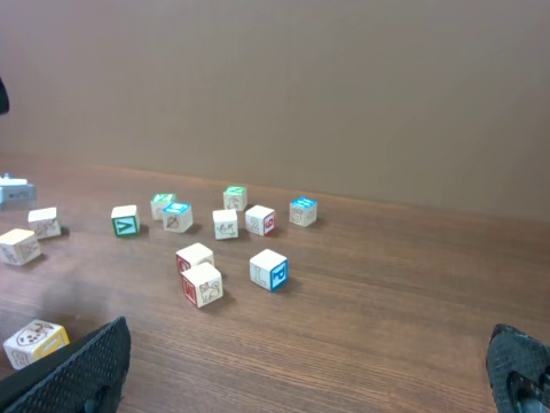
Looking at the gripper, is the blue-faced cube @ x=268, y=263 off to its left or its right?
left
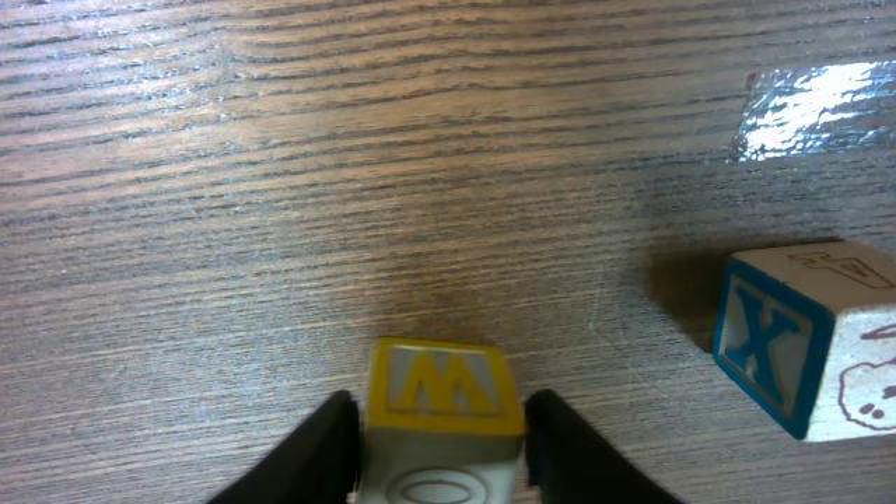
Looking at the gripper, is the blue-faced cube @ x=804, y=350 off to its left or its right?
right
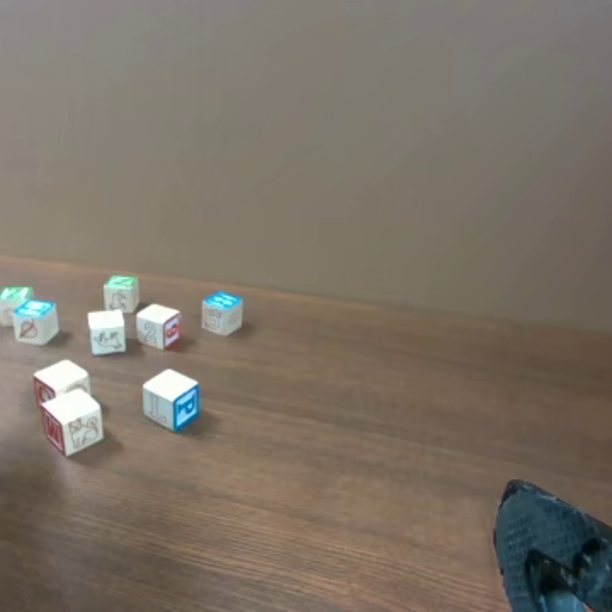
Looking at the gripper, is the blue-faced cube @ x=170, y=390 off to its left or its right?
left
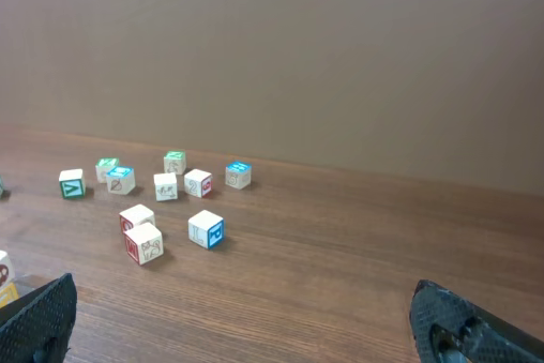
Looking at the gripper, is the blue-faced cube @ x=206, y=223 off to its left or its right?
left
